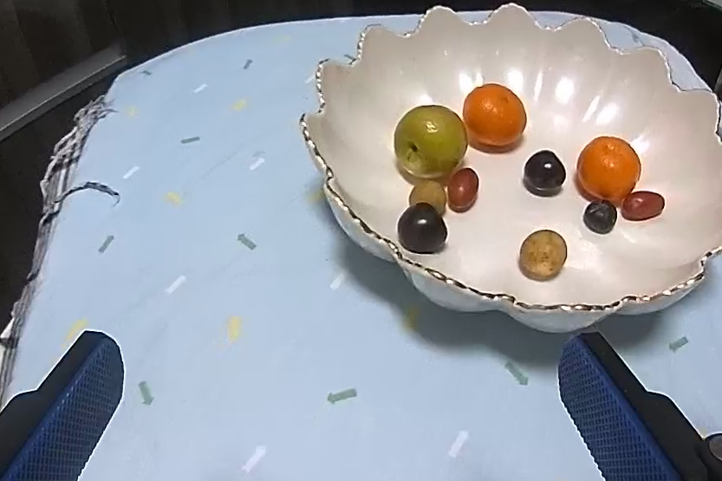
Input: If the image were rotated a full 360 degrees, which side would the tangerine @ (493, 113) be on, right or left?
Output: Right
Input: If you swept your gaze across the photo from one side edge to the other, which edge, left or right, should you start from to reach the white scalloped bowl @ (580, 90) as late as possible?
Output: Left
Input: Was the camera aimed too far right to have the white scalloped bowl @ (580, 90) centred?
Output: No
